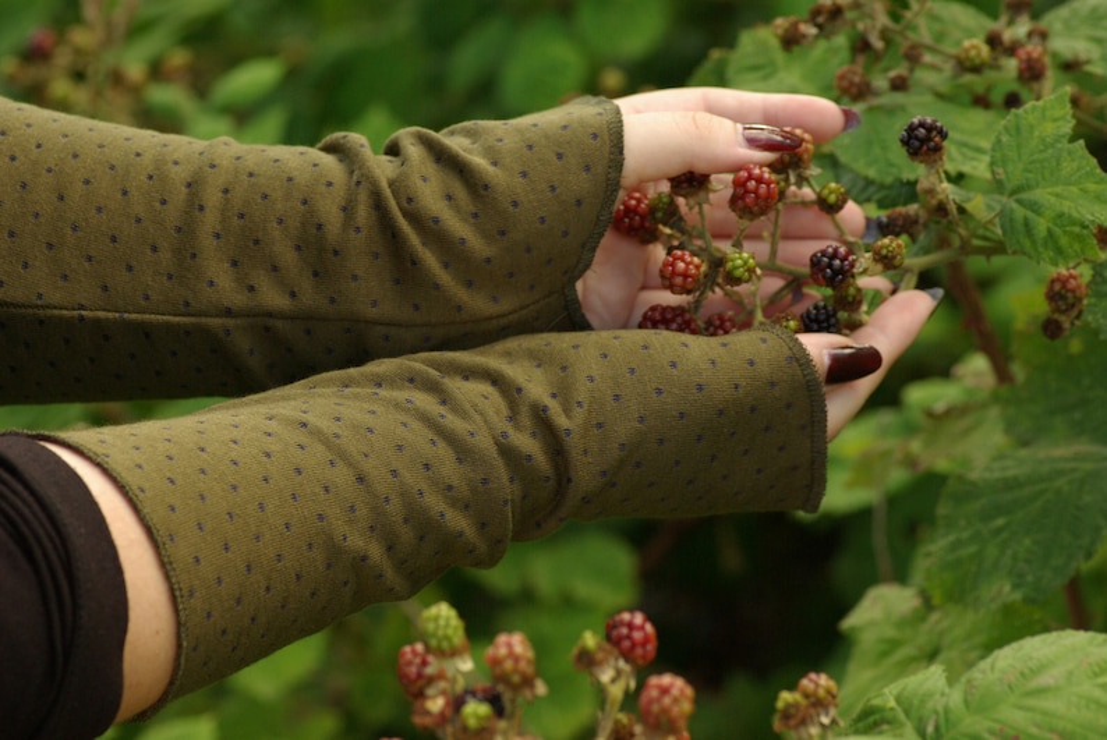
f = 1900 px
Prompt: Teleop here, how wide is the berry cluster located at (1064, 303) so I can set the jaws? Give it in mm. Just the number.
Response: 15

Prompt: Can u tell how long the berry cluster located at (1064, 303) is
Give it in mm. Just the number.
Response: 28

Prompt: Report the depth value at the berry cluster located at (1064, 303). Give it in mm. Just the number.
Response: 732

Prompt: How much does the knit fingerless sleeve located at (449, 468) measure along its longest side? Give it in mm. Just the number.
Response: 248

Prompt: Please report the distance between the lens and the knit fingerless sleeve located at (449, 468). Give it in mm. Just the number.
Response: 688

Prompt: Based on this photo, what's the distance between the berry cluster located at (1064, 303) and the green leaf located at (920, 637)? Give it in mm. Just the number.
Response: 185

Prompt: How far away does the green leaf located at (920, 637) sit from the point where this was shot? Give it in mm. Just the number.
Response: 842

